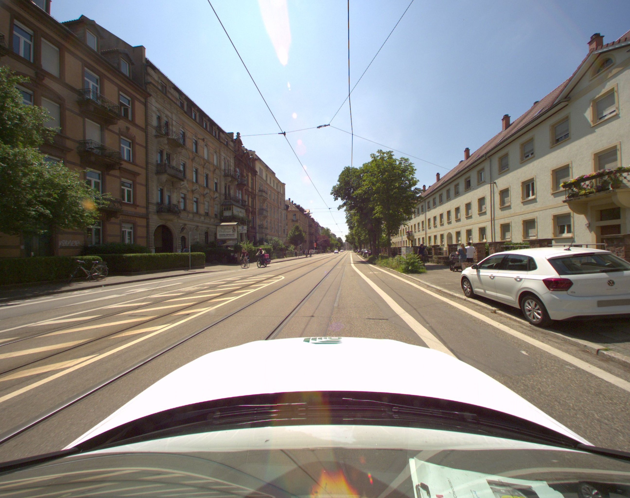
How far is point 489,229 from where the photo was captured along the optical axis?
2298 cm

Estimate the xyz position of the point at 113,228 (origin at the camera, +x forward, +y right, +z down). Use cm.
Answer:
(1869, -1633, -149)

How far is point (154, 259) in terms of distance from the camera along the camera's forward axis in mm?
15909

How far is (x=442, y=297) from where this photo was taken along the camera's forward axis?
24.3 ft

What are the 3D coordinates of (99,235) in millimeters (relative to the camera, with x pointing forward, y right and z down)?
(17852, -16672, -931)

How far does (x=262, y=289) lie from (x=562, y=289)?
834cm

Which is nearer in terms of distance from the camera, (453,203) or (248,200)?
(453,203)

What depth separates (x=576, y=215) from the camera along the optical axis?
14.1m

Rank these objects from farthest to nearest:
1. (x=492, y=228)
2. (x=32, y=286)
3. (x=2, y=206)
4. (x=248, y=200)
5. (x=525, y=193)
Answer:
(x=248, y=200) > (x=492, y=228) > (x=525, y=193) > (x=32, y=286) > (x=2, y=206)

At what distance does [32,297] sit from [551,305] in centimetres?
1494

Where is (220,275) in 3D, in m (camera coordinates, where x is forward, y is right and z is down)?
(14.32, -5.99, 1.70)

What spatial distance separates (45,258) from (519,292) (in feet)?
67.5

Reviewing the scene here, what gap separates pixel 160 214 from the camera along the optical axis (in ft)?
74.0

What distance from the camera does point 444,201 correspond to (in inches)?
1330

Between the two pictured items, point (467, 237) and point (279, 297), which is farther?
point (467, 237)

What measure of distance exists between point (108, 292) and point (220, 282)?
404 cm

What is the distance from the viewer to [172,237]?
82.4 feet

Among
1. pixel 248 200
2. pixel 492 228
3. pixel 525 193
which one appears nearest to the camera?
pixel 525 193

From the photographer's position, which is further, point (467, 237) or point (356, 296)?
point (467, 237)

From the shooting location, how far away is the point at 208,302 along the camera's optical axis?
6994 mm

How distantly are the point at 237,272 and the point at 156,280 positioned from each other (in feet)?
15.7

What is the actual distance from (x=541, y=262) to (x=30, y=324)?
10.7 m

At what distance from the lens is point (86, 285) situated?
10421 millimetres
